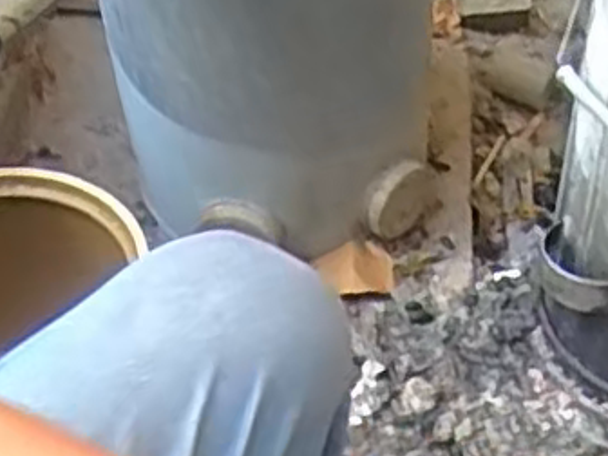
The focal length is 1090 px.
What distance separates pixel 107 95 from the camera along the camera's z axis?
134.6cm

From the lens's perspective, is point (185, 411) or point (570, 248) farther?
point (570, 248)

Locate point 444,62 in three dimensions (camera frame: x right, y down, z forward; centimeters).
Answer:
(16.4, -19.4, 126.0)

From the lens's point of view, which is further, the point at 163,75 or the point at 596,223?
the point at 163,75

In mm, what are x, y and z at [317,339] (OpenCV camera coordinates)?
(6, 46, 459)

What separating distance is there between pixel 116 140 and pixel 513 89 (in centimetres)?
46.5

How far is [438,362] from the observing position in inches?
37.84

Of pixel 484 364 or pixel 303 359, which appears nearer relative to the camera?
pixel 303 359

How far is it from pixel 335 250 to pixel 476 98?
0.976 ft

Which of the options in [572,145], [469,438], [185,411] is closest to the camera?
[185,411]

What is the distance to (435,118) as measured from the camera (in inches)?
47.62

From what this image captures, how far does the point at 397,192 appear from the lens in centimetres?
104.9

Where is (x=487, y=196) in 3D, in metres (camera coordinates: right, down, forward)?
(0.196, -0.034, 1.151)

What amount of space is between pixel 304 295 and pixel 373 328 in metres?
0.58

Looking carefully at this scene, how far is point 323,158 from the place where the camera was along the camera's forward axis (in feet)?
3.32

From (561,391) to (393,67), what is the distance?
12.66 inches

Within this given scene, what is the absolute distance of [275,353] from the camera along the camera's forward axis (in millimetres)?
453

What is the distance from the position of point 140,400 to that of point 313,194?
0.61 metres

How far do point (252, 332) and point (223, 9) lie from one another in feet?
1.54

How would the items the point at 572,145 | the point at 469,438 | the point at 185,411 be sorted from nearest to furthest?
1. the point at 185,411
2. the point at 572,145
3. the point at 469,438

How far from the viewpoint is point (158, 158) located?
1.02m

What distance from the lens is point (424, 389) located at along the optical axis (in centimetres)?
92.7

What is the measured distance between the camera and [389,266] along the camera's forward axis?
1051mm
